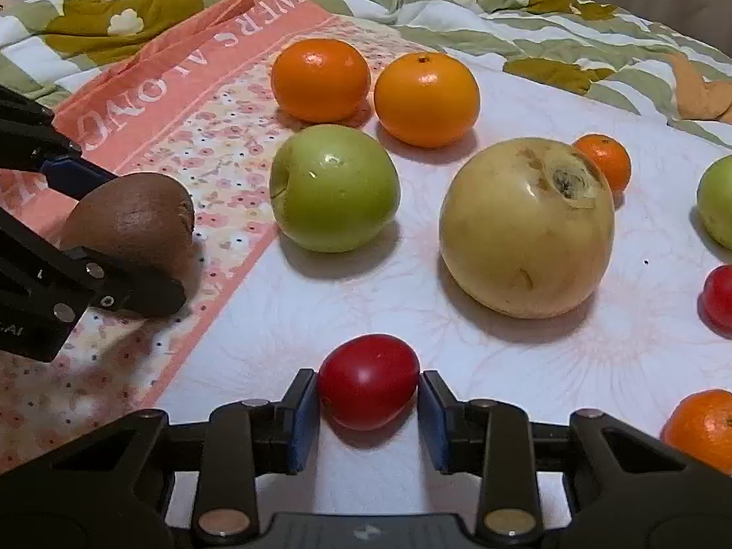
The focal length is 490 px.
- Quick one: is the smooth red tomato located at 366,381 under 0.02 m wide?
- No
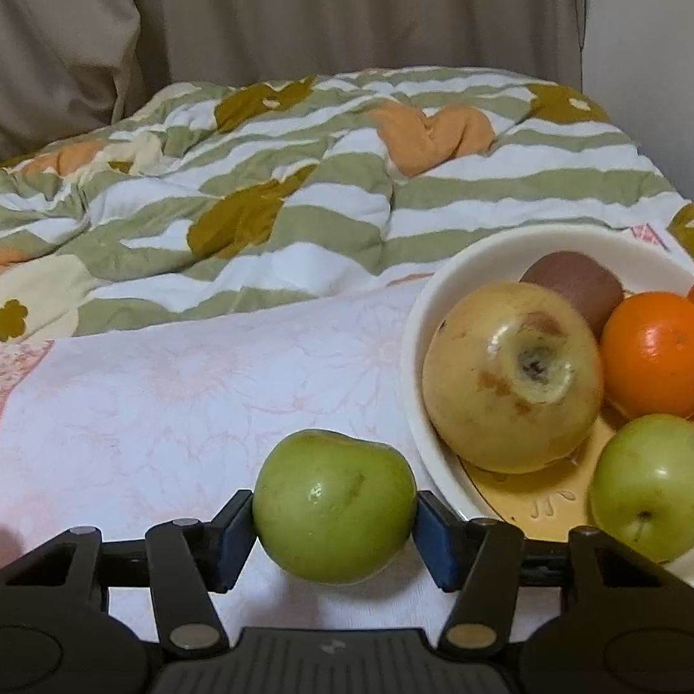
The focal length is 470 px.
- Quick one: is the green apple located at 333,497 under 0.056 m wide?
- Yes
